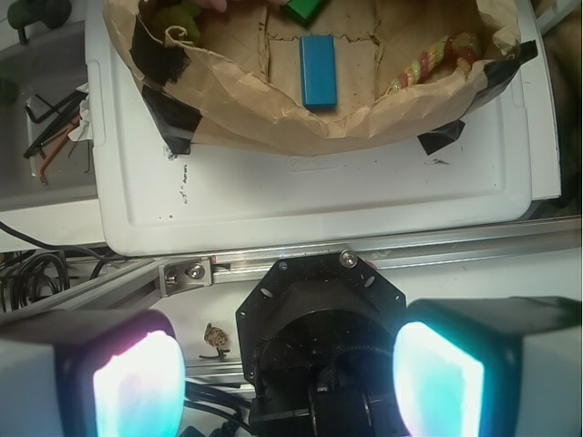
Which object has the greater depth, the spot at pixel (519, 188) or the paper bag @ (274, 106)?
spot at pixel (519, 188)
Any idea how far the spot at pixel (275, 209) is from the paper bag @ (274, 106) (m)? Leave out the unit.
0.146
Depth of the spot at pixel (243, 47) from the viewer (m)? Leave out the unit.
0.286
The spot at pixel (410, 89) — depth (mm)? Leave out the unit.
155
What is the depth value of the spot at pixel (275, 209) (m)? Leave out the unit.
0.291
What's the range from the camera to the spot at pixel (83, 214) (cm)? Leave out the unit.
30.6
